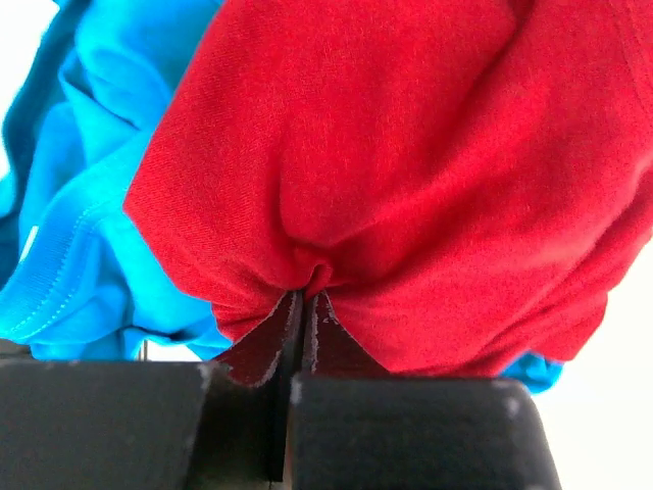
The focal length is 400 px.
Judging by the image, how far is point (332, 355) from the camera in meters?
0.08

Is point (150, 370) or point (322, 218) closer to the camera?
point (150, 370)

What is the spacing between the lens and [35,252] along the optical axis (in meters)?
0.16

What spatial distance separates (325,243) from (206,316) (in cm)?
9.5

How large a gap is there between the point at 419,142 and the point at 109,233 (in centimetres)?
13.2

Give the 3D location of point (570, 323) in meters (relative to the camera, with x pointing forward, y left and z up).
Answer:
(0.175, -0.109, -0.033)

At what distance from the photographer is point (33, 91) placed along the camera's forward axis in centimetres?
16.7

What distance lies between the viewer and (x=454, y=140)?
12.1cm

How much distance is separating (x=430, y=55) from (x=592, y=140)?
57 millimetres

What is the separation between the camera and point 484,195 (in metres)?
0.13

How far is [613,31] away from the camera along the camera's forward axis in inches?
4.55

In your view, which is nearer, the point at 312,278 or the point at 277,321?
the point at 277,321

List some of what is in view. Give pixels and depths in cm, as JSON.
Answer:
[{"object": "teal-blue t-shirt", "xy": [82, 204], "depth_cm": 15.6}, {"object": "dark red t-shirt", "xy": [388, 153], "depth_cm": 12.2}]

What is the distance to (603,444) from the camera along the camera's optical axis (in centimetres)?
25.3

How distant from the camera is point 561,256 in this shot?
133 mm

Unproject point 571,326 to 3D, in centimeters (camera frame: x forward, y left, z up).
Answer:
(17.7, -11.1, -3.5)

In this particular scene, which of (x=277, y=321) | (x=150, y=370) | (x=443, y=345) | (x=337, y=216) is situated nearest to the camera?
(x=150, y=370)

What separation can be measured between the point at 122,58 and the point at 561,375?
27.2cm
